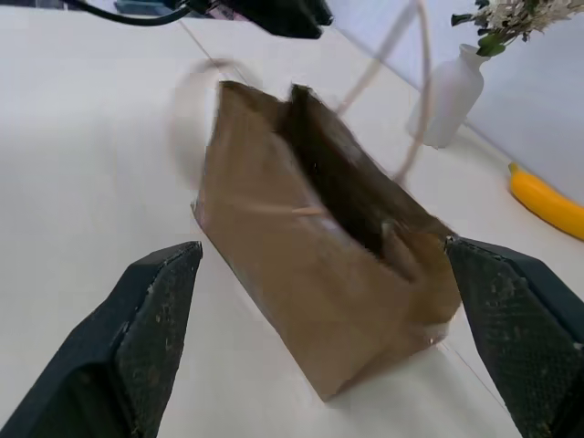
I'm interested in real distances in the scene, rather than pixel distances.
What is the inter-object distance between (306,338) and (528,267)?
0.18 m

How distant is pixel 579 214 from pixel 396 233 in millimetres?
437

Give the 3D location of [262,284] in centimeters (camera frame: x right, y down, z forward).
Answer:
(-1.8, 4.8, 26.4)

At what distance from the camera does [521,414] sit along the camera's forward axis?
70 mm

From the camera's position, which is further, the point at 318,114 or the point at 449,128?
the point at 449,128

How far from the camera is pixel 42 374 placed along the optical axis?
0.184 feet

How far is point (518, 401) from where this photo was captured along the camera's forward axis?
71 mm

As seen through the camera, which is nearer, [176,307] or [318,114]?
[176,307]

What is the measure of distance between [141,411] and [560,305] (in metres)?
0.08

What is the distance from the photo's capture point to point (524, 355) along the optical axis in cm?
6.9

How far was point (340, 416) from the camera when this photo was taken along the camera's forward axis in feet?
0.77

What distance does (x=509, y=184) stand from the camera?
541 millimetres

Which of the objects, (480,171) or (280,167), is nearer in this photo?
(280,167)

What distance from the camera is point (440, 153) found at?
54.9cm

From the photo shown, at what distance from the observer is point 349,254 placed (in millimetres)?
188

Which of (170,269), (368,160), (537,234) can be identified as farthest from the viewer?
(537,234)

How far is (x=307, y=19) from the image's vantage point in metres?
0.21

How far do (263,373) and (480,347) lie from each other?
18.5cm

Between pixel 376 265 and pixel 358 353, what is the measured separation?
0.06 m

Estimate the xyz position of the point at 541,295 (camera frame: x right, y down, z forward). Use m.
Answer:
(0.047, 0.014, 0.066)

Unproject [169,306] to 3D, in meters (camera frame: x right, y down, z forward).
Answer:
(-0.025, 0.019, 0.077)

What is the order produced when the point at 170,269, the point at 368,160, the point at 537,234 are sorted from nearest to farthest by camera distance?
the point at 170,269, the point at 368,160, the point at 537,234

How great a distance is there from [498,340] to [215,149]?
21.9 centimetres
